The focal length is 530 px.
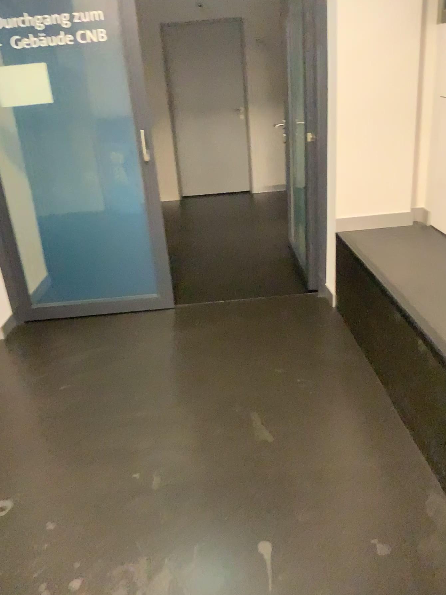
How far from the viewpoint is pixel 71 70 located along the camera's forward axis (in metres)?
2.95

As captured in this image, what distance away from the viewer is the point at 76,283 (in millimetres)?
3908

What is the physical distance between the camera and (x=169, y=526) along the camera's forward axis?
1824 millimetres

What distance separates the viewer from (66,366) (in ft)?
9.49

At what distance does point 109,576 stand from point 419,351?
1297 mm

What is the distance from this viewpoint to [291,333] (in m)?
3.03

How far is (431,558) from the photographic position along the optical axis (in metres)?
1.62

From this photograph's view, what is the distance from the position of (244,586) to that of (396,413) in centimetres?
102

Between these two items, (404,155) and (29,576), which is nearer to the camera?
(29,576)

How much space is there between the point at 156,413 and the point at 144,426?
0.33 feet

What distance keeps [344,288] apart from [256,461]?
1.28 m

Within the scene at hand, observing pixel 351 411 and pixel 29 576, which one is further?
pixel 351 411

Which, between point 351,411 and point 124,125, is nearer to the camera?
point 351,411

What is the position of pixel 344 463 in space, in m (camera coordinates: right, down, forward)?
(0.46, 0.63, 2.02)

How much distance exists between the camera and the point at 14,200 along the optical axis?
3347 millimetres

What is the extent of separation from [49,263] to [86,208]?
1.12 m

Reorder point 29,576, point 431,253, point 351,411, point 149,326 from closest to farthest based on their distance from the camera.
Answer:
1. point 29,576
2. point 351,411
3. point 431,253
4. point 149,326

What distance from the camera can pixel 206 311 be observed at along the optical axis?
3428 millimetres

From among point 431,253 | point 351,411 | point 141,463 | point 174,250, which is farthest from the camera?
point 174,250

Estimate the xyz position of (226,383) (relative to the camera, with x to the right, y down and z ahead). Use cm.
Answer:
(2, 42, 262)

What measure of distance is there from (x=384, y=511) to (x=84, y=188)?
7.91ft

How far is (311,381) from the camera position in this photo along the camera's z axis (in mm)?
2565

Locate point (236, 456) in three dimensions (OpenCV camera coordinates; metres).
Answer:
(0.05, 0.63, 2.12)
